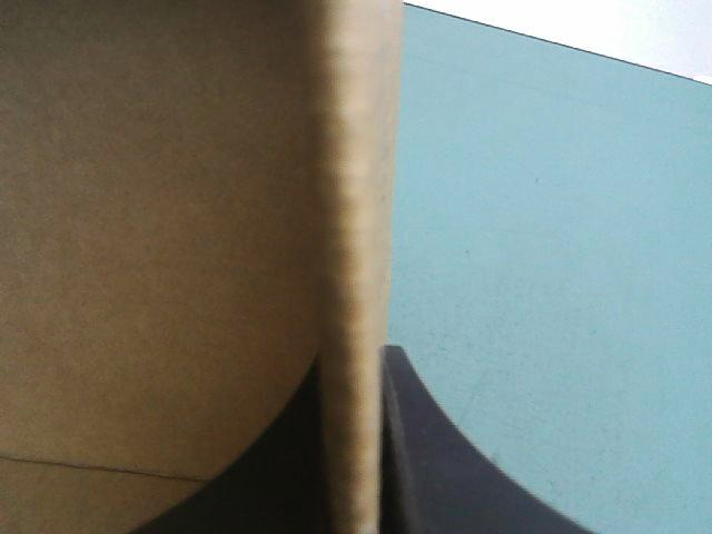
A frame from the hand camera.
Which is nearer to the camera, would you say: the spot at (496, 413) or the spot at (589, 98)?
A) the spot at (589, 98)
B) the spot at (496, 413)
Answer:
B
How far is the spot at (108, 434) from where the picture was taken?
A) 47 mm
B) 187 mm
C) 94 mm
Answer:
B
distance camera the spot at (591, 388)
A) 387 mm
B) 669 mm
Answer:
A
Which one is less deep in the scene, the spot at (672, 75) or the spot at (634, 339)?
A) the spot at (634, 339)
B) the spot at (672, 75)
Answer:
A
Find the depth of the spot at (481, 37).
A) 695 mm
B) 475 mm
Answer:
B
Measure how far the spot at (496, 413) and the spot at (591, 388) are from each other.
A) 137 mm
B) 72 mm
Answer:
B
